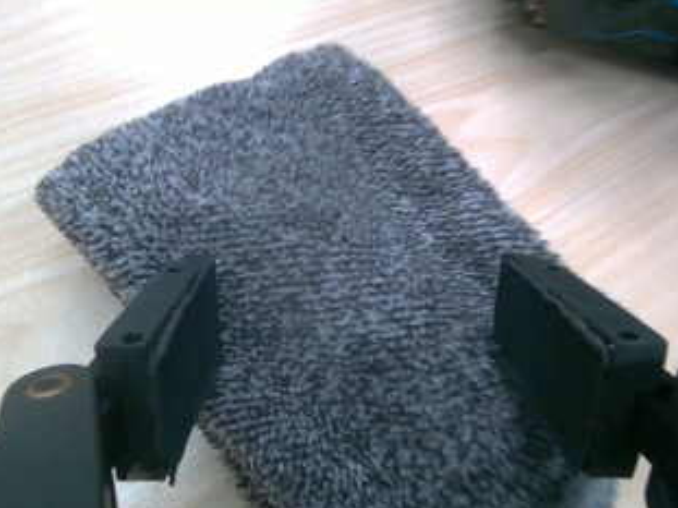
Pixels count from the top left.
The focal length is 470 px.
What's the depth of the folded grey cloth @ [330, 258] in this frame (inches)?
Roughly 4.2 in.

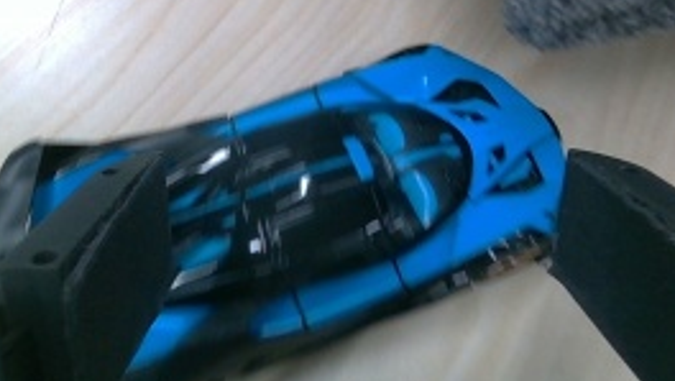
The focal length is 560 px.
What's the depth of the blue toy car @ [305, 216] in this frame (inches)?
Roughly 5.0 in.

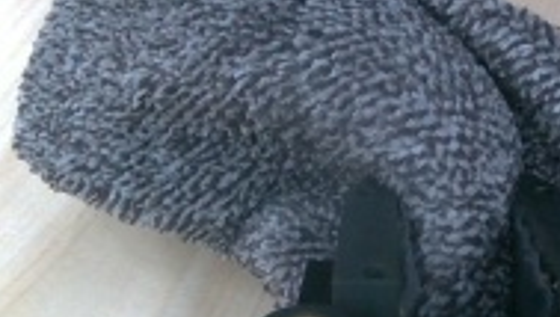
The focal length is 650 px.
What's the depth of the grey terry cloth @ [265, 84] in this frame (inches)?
Roughly 3.8 in.

